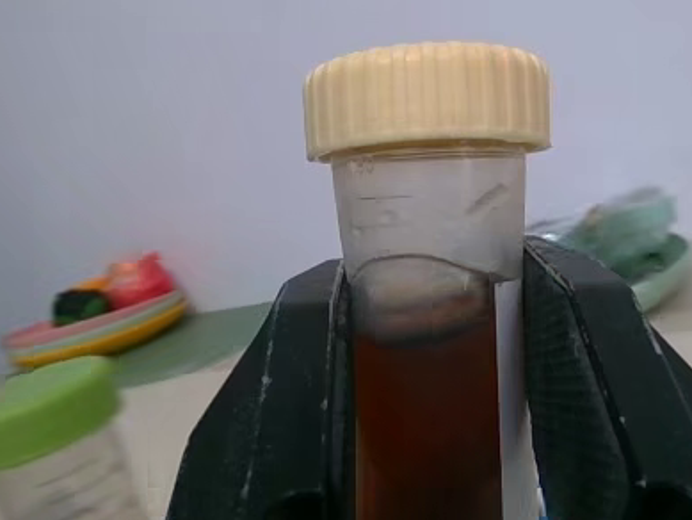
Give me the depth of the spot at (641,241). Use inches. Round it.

About 18 in.

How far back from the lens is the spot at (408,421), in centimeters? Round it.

About 8 cm.

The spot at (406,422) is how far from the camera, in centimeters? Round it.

About 9 cm.

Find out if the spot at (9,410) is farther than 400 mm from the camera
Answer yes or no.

No.

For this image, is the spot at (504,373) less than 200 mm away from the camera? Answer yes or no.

Yes.

